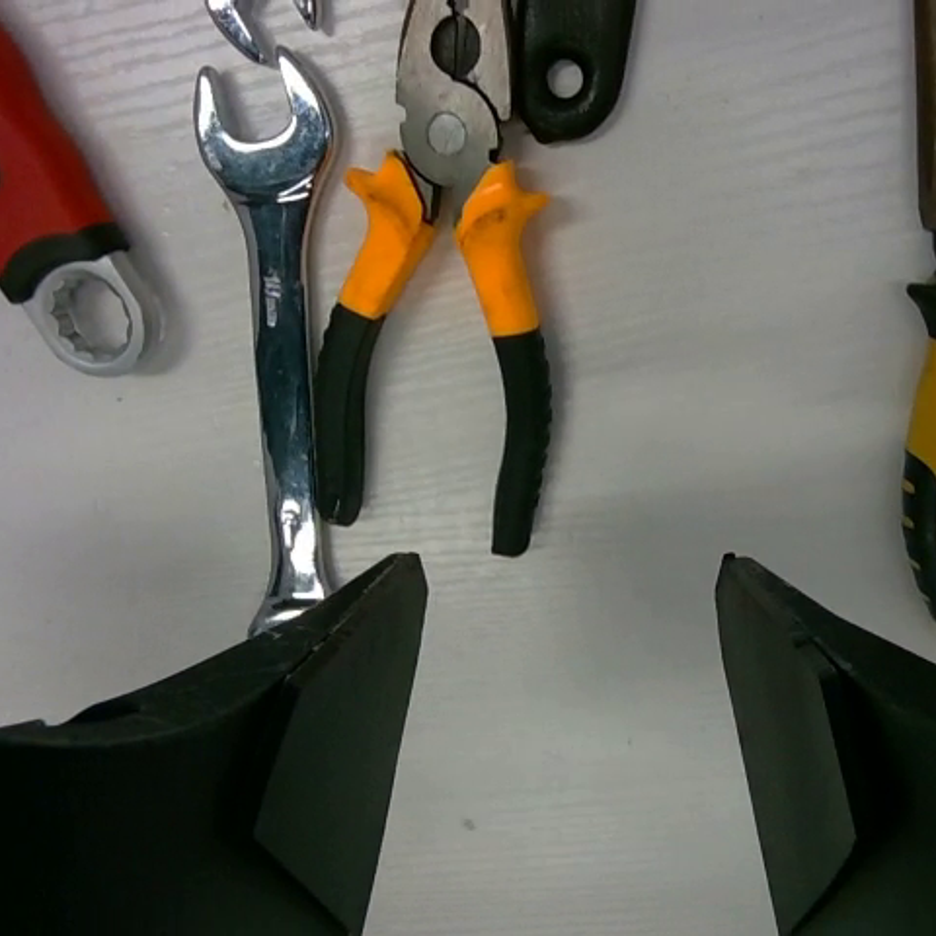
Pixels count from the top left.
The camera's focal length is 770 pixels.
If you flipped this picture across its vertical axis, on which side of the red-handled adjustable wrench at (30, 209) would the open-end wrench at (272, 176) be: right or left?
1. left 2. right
1.

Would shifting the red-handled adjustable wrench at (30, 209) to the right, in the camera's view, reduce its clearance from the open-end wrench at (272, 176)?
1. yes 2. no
1.

